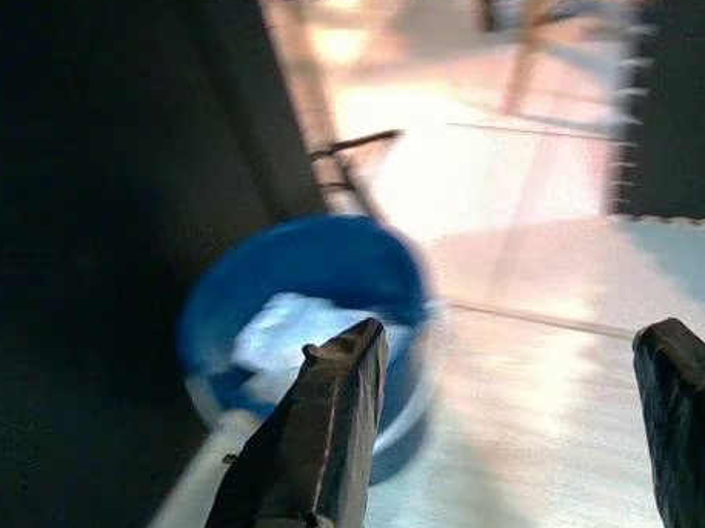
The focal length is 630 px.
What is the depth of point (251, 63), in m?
0.90
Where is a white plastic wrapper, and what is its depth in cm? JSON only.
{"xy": [290, 320], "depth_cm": 85.6}
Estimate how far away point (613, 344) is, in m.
0.96
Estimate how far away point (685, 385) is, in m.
0.08
